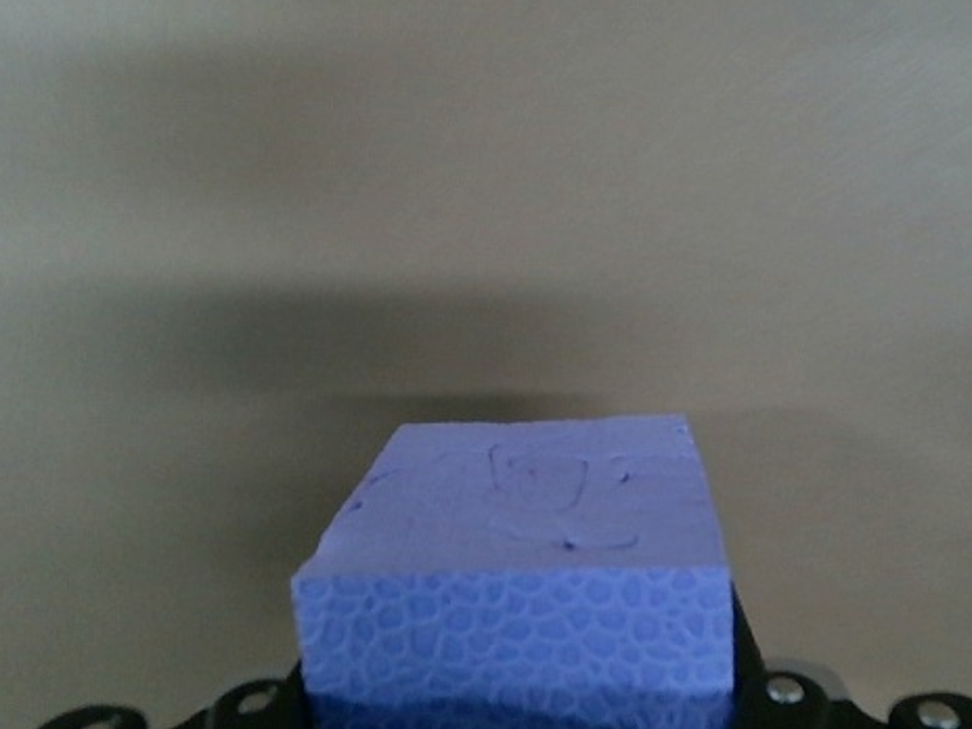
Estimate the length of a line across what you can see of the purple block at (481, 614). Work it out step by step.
Actual size ≈ 5.8 cm
Opposite edges: (296, 614), (730, 614)
Size in pixels = 730 - 296 = 434 px
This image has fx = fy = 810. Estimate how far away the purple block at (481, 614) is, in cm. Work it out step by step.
Depth = focal length · actual size / size in pixels = 810 · 5.8 / 434 = 10.8 cm
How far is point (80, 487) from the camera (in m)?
0.261
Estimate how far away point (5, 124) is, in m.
0.249
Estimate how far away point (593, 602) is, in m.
0.106
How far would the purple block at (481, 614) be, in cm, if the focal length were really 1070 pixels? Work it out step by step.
Depth = focal length · actual size / size in pixels = 1070 · 5.8 / 434 = 14.3 cm
